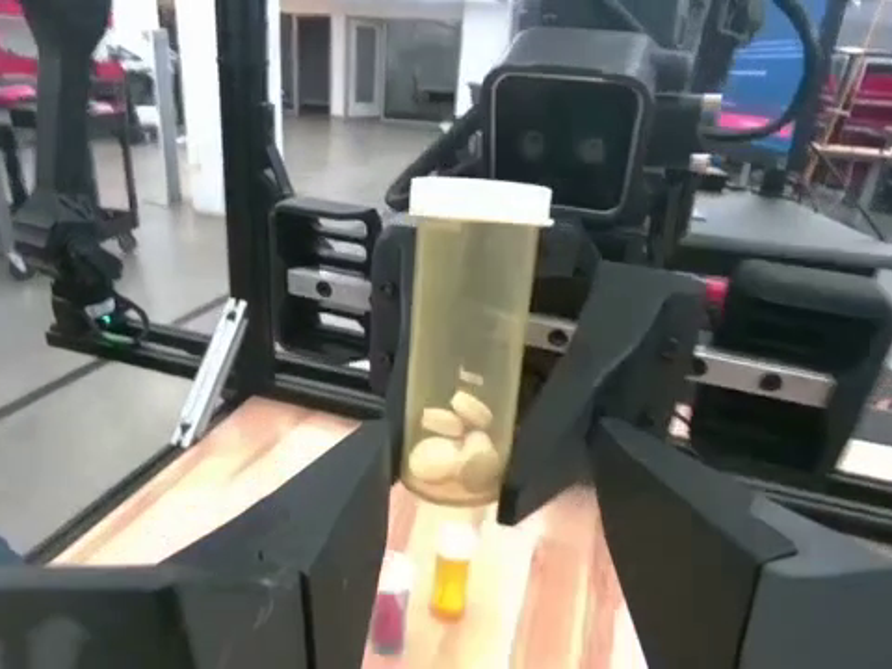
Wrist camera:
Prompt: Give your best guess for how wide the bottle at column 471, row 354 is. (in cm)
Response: Somewhere near 2.2 cm.

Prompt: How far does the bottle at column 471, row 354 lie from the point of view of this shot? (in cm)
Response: About 11.2 cm from the camera.

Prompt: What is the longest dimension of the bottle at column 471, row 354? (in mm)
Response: Roughly 63 mm at its longest.

